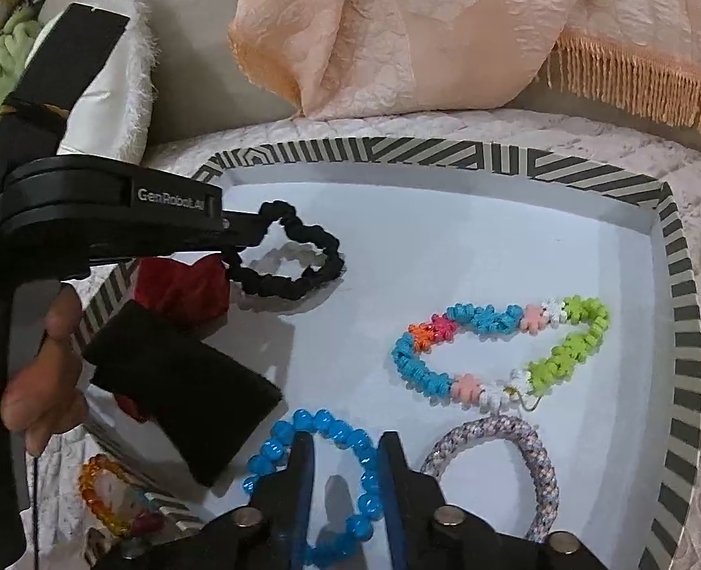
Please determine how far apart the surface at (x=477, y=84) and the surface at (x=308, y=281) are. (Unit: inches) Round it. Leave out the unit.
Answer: 9
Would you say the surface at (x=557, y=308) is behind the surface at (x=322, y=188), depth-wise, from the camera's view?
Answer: no
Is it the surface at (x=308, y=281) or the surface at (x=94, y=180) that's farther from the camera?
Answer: surface at (x=308, y=281)
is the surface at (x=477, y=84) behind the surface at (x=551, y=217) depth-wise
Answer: yes
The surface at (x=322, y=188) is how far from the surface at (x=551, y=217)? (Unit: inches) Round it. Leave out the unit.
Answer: 6
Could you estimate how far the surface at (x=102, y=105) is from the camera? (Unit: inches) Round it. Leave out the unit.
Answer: 14
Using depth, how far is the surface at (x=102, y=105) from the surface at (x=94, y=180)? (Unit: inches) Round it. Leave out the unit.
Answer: 16
